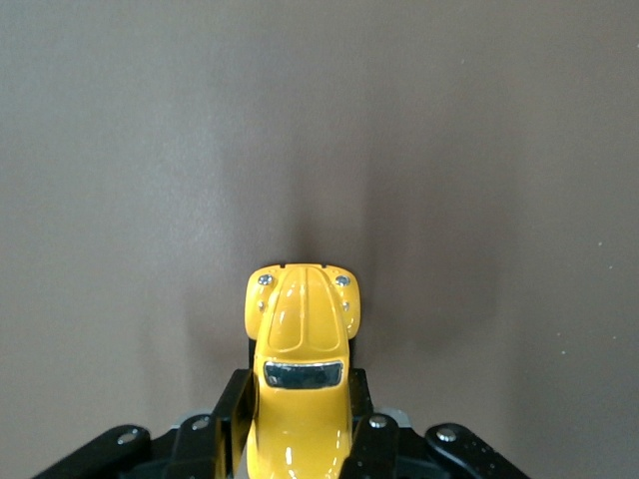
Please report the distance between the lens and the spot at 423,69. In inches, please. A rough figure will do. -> From where the picture was taken, the spot at 423,69 is about 7 in away.
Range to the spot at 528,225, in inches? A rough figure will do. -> The spot at 528,225 appears at a camera distance of 7 in.
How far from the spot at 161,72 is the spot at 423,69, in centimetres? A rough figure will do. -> A string stretched from the spot at 423,69 to the spot at 161,72 would measure 11 cm.
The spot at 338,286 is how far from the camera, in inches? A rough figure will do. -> The spot at 338,286 appears at a camera distance of 6 in.
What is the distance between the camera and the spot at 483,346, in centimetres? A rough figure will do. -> From the lens, the spot at 483,346 is about 19 cm away.
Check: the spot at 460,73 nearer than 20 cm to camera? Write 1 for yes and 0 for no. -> 1
